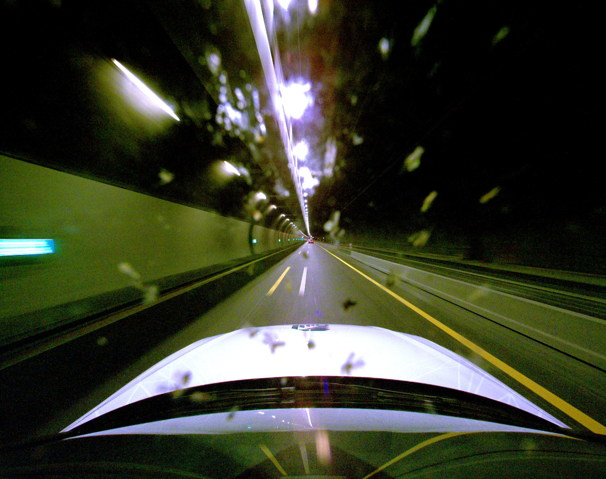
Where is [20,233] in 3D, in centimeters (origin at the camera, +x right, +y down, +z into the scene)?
(-585, -10, 463)

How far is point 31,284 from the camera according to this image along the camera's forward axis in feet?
15.3

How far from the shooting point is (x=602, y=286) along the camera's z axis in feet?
22.2

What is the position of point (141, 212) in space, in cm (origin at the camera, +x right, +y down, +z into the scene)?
(-576, -90, 786)

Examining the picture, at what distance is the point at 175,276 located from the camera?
8.80 metres

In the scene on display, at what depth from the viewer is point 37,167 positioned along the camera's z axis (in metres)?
4.75

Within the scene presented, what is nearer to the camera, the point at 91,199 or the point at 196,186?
the point at 91,199

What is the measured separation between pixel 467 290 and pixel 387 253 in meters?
17.8

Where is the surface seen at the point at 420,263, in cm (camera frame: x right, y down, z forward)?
(668, 148, 1340)

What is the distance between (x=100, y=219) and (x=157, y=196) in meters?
2.34

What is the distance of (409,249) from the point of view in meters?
24.6

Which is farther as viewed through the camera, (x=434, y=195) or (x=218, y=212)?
(x=434, y=195)

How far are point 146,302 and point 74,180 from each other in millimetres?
3434

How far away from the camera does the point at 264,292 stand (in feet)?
21.3

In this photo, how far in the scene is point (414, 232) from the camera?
23.6 metres

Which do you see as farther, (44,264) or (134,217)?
(134,217)

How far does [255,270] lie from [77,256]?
6660mm

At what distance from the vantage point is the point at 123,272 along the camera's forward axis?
698 centimetres

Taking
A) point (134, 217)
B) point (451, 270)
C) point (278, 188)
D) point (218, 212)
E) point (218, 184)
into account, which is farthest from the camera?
point (278, 188)

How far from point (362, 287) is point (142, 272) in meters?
7.40

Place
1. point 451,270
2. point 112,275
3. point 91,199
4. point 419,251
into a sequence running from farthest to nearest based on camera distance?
point 419,251, point 451,270, point 112,275, point 91,199

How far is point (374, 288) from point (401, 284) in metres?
1.18

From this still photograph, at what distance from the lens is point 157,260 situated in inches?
340
